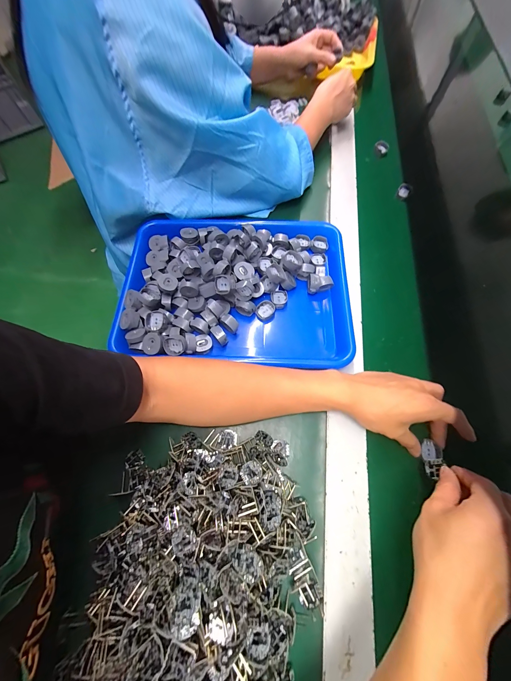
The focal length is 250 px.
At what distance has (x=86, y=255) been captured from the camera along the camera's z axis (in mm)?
1362

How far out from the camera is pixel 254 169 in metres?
0.381

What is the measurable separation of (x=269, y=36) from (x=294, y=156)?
48.7cm

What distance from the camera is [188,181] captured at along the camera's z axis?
0.401 metres

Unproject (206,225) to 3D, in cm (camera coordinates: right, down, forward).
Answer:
(-8.2, -19.1, 41.2)

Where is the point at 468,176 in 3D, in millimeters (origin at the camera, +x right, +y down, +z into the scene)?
(878, -677, 1025)

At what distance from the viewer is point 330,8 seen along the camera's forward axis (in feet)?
2.054

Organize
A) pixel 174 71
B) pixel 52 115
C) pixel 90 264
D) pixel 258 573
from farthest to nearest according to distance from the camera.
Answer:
pixel 90 264 > pixel 52 115 > pixel 174 71 > pixel 258 573

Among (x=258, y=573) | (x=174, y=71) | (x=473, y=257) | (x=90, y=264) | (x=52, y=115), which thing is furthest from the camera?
(x=90, y=264)

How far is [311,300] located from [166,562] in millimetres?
361

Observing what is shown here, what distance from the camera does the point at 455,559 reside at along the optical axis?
0.192 m

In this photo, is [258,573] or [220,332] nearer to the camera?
[258,573]

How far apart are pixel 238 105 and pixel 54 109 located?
27.6 centimetres

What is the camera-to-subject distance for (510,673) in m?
0.556

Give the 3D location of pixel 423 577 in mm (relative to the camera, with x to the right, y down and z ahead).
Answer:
(134, 188, 198)

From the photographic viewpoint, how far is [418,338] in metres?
0.380

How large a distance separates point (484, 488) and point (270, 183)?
1.532 feet

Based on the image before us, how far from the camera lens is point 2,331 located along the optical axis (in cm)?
17.4

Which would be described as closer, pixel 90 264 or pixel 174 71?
pixel 174 71

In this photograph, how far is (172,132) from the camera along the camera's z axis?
0.342 metres

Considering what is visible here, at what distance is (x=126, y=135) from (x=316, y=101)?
35.2 cm

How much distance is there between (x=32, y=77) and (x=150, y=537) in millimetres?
617
